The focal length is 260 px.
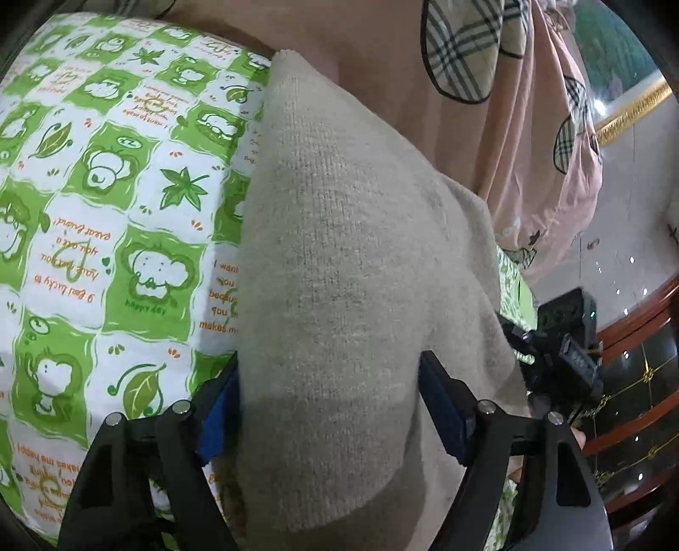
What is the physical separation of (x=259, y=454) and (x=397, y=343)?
65 millimetres

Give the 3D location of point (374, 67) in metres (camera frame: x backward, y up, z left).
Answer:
(-0.171, 0.193, -0.036)

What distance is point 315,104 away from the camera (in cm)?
10.9

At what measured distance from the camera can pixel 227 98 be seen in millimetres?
132

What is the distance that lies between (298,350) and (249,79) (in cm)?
19.5

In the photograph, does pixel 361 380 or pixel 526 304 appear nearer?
pixel 361 380

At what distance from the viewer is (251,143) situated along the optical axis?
13.9 cm

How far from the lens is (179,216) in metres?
0.100

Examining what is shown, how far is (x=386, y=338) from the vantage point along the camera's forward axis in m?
0.091

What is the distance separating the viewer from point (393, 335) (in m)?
0.093

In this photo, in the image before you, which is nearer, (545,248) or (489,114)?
(489,114)

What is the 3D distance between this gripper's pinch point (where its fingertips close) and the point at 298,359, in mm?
54

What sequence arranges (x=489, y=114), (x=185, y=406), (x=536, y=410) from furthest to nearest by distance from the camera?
(x=489, y=114) → (x=536, y=410) → (x=185, y=406)

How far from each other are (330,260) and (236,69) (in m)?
0.179

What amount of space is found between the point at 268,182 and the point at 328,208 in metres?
0.029

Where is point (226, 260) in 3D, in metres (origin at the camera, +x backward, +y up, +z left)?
(-0.113, 0.011, 0.049)

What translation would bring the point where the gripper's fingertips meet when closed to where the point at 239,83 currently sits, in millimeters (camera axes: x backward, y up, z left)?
(-10, 182, 69)

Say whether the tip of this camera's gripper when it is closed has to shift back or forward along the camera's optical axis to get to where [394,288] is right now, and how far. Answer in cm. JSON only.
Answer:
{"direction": "back", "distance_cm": 3.3}

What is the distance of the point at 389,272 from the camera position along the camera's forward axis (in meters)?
0.098

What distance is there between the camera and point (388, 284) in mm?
96

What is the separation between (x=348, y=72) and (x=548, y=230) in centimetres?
54.2

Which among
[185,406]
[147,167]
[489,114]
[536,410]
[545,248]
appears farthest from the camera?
[545,248]

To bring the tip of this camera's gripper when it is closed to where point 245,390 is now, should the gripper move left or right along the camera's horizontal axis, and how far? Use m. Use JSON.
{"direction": "left", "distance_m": 0.032}

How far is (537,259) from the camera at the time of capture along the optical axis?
54.1 cm

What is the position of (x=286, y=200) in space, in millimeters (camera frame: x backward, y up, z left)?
(-93, 31, 18)

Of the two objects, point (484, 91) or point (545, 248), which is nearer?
point (484, 91)

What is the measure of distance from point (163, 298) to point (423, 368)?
10.9cm
